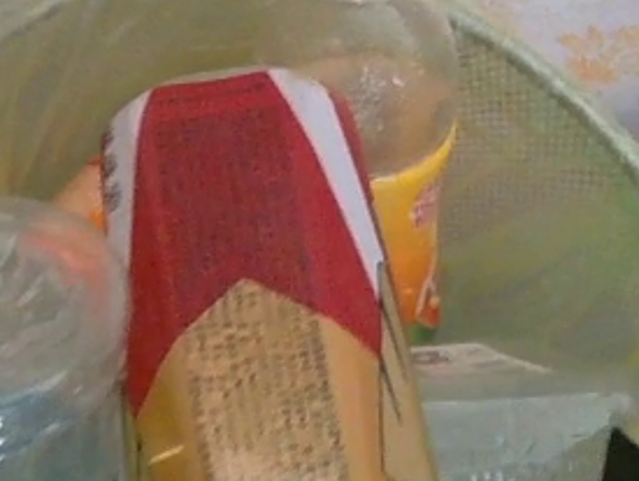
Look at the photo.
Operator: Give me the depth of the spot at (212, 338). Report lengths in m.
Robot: The spot at (212, 338) sits 0.193 m from the camera.
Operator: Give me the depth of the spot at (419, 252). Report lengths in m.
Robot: The spot at (419, 252) sits 0.321 m from the camera.
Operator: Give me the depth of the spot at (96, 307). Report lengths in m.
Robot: The spot at (96, 307) sits 0.192 m from the camera.
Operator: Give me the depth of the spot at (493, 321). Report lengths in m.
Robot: The spot at (493, 321) sits 0.381 m from the camera.
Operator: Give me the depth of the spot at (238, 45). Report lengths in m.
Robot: The spot at (238, 45) sits 0.310 m from the camera.
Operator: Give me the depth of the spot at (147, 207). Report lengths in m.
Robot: The spot at (147, 207) sits 0.209 m from the camera.
